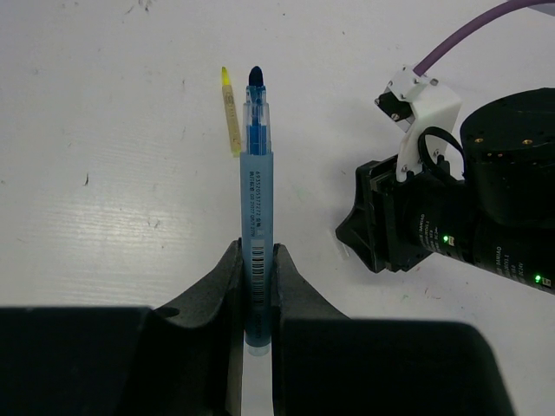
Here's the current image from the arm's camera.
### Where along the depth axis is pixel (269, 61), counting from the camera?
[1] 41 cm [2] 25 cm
1

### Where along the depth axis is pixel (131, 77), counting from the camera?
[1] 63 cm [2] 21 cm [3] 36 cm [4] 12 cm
3

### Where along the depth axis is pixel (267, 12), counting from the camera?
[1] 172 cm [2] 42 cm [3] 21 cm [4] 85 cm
2

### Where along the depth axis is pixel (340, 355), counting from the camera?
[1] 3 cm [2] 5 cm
1

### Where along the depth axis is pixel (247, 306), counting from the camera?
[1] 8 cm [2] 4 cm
1

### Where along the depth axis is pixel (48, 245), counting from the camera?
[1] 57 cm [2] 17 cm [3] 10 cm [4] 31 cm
4

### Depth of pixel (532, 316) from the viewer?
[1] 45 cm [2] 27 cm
1

